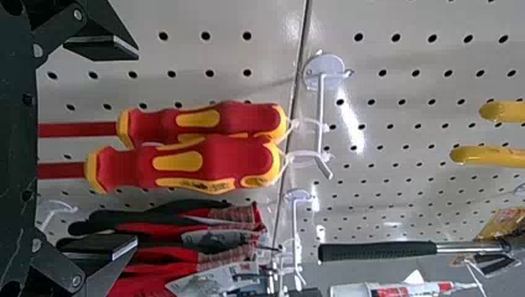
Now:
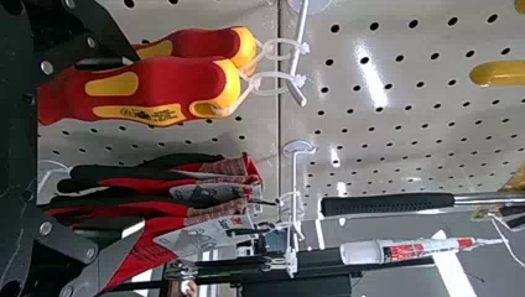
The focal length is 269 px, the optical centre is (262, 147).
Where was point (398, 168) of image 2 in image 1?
[384, 216]
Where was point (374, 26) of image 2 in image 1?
[371, 102]
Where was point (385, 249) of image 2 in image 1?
[373, 292]
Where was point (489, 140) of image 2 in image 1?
[461, 193]
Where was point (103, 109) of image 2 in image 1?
[166, 180]
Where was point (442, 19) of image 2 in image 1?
[424, 100]
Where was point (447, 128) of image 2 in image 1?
[427, 182]
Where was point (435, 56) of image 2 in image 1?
[418, 126]
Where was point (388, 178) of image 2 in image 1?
[375, 224]
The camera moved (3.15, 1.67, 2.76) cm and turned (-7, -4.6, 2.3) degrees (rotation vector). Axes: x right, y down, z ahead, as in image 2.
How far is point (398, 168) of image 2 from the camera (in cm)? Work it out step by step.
Same point in image 1: (384, 216)
Lens distortion: small
Corrected for the turn = (384, 216) rotated by (7, 4.6, -2.3) degrees = (410, 179)
Parallax in x = 410 - 398 = 12 px
Pixels from centre = 410 - 262 = 148 px
Depth = (focal length * move right - pixels from centre * move ahead) / parallax = (269 * 3.15 - 148 * 2.76) / 12 = (847.35 - 408.48) / 12 = 438.87 / 12 = 36.6 cm
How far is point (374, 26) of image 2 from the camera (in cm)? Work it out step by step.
Same point in image 1: (371, 102)
Lens distortion: small
Corrected for the turn = (371, 102) rotated by (7, 4.6, -2.3) degrees = (398, 60)
Parallax in y = 60 - 26 = 34 px
Pixels from centre = 60 - 147 = -87 px
Depth = (focal length * move down - pixels from centre * move ahead) / parallax = (269 * 1.67 - (-87) * 2.76) / 34 = (449.23 - (-240.12)) / 34 = 689.35 / 34 = 20.3 cm
